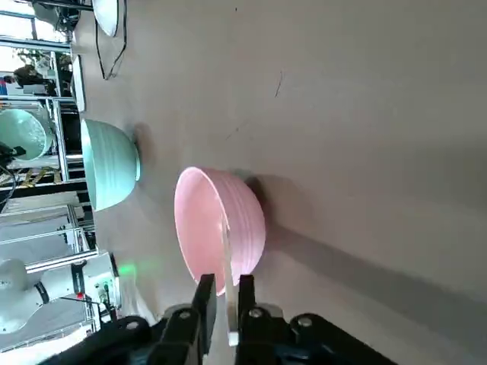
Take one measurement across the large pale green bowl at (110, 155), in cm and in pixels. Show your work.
Physical size ≈ 16.4 cm
Opposite edges: (105, 123), (118, 202)
Apparent size = √((118 − 105)² + (202 − 123)²) = 80 px
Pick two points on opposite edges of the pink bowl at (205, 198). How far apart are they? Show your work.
Physical size ≈ 10.7 cm
Opposite edges: (217, 170), (223, 292)
Apparent size = √((223 − 217)² + (292 − 170)²) = 122 px
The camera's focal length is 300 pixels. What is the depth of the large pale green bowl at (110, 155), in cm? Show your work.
Depth = focal length × physical size ÷ apparent size = 300 × 16.4 ÷ 80 = 61.5 cm
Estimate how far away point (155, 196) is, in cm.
58.5
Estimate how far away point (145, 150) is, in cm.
60.2
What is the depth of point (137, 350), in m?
0.088
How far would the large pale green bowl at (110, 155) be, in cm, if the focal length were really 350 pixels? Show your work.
Depth = focal length × physical size ÷ apparent size = 350 × 16.4 ÷ 80 = 71.7 cm
